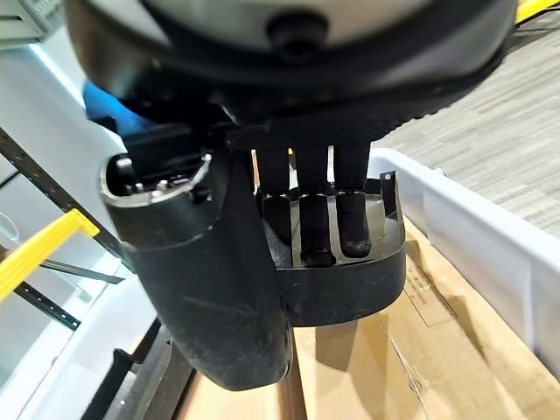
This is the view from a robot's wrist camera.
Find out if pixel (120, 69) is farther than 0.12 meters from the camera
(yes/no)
no

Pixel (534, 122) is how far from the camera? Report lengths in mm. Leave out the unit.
1029

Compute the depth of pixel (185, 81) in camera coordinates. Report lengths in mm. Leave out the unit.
49

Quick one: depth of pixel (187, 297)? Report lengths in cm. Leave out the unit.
7

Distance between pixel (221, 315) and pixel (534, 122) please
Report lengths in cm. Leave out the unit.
146

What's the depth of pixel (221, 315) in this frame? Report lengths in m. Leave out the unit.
0.08

